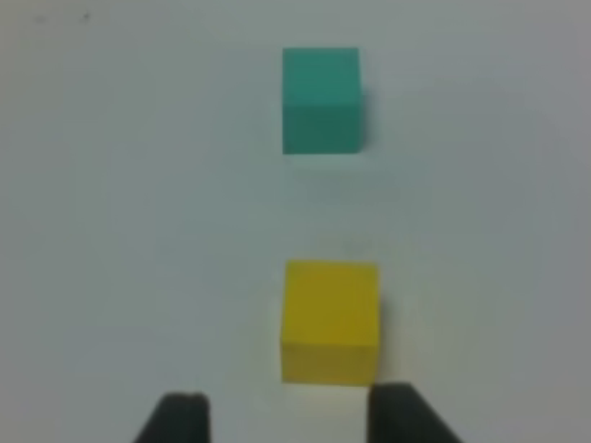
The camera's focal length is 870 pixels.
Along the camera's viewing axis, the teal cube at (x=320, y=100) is 41 cm out.
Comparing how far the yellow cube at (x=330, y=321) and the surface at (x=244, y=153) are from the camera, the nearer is the yellow cube at (x=330, y=321).
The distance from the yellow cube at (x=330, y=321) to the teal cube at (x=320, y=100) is 12 cm.
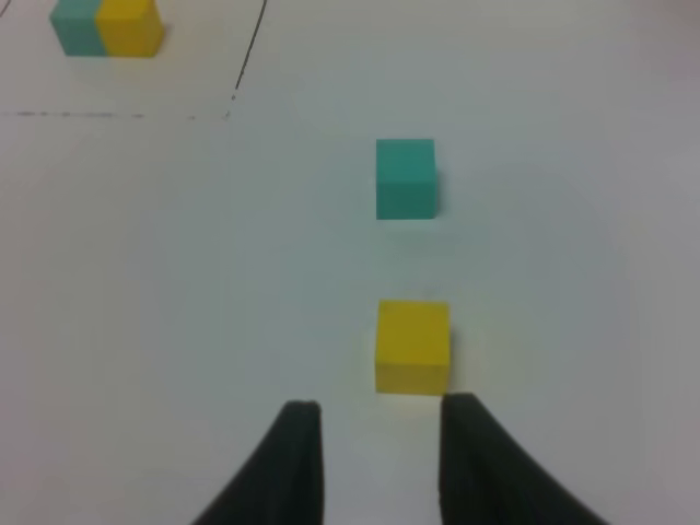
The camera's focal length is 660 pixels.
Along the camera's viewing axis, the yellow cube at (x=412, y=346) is 34 cm out.
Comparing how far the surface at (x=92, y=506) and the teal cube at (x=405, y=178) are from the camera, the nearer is the surface at (x=92, y=506).
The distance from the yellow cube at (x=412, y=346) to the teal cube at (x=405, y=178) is 12 cm.
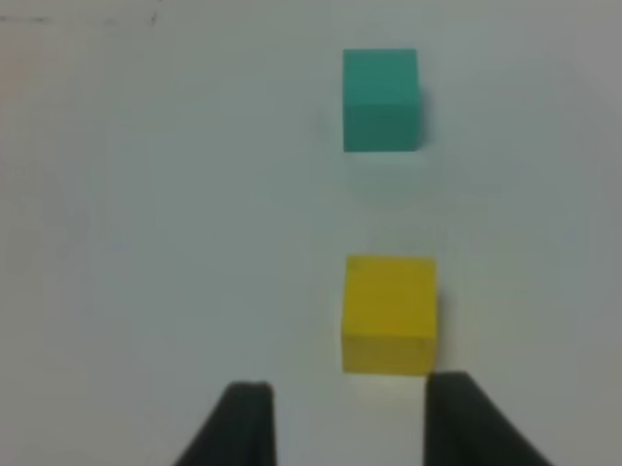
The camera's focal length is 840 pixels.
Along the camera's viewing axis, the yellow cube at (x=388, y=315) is 34 cm out.
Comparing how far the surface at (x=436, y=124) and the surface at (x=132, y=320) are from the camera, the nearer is the surface at (x=132, y=320).
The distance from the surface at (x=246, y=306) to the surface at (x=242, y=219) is 5 cm.
